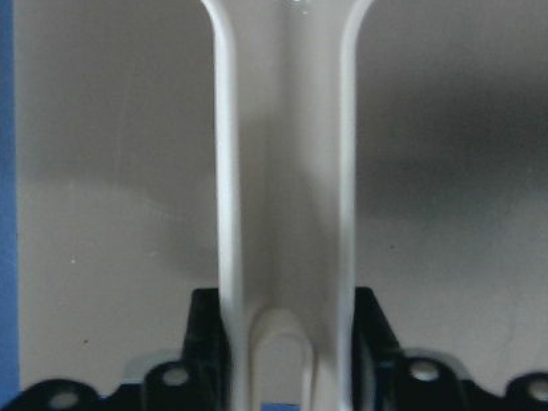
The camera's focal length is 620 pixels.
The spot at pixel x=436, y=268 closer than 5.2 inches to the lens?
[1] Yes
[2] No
[2]
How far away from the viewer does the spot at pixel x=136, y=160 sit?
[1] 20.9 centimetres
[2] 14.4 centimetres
[1]
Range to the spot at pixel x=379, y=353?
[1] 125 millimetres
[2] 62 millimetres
[1]
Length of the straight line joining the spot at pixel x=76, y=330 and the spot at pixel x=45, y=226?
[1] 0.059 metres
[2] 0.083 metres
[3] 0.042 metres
[3]
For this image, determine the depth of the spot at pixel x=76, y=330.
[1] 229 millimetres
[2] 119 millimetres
[1]
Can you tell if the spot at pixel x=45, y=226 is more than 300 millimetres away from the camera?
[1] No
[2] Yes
[1]
